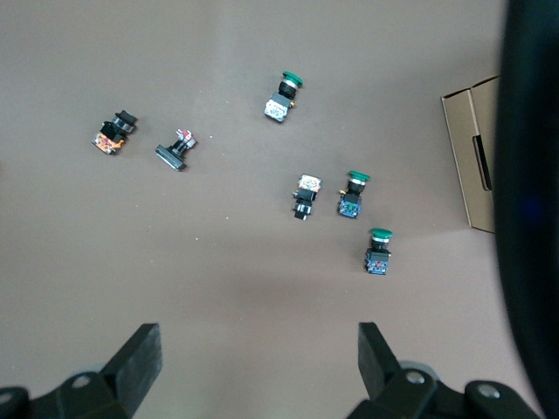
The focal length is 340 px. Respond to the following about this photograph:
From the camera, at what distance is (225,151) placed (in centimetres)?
58.9

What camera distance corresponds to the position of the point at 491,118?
0.469m

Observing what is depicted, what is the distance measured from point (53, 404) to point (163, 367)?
1.993ft

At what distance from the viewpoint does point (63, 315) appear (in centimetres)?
62.2

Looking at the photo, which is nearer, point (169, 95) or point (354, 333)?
point (169, 95)

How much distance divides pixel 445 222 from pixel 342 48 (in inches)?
14.01

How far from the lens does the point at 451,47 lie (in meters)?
0.572

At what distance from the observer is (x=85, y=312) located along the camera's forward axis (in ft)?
2.039

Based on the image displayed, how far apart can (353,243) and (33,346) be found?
627 mm

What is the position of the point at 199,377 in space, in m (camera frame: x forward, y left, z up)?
(0.638, 0.156, -0.317)

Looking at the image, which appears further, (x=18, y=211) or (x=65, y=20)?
(x=18, y=211)

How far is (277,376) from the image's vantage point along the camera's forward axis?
2.098 feet

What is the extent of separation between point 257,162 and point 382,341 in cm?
48.8

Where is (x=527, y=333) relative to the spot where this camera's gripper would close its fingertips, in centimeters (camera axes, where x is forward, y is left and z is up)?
(15.2, -24.3, -5.7)

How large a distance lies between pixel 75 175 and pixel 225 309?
0.358m

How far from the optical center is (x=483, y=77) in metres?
0.578

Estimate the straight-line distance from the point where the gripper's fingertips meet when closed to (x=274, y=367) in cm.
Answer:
53.0

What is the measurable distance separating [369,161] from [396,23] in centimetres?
23.7

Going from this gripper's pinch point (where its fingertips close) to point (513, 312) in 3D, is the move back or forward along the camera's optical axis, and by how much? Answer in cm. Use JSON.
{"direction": "forward", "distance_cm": 17.3}

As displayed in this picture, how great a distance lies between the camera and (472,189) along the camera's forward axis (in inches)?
22.47

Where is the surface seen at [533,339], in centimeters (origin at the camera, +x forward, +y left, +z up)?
(30.8, -23.2, -11.8)

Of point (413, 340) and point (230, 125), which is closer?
point (230, 125)

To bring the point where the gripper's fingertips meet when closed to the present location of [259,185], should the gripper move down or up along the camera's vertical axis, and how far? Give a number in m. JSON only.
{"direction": "up", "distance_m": 0.105}

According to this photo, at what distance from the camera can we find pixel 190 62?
0.572 metres

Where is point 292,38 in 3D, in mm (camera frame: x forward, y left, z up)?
(569, -18, 291)
